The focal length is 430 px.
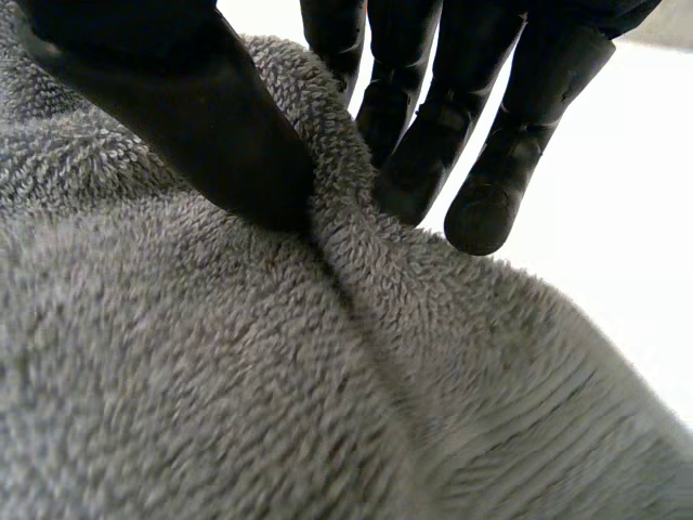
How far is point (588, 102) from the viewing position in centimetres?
44.4

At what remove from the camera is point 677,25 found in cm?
52.5

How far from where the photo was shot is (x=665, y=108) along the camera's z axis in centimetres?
42.4
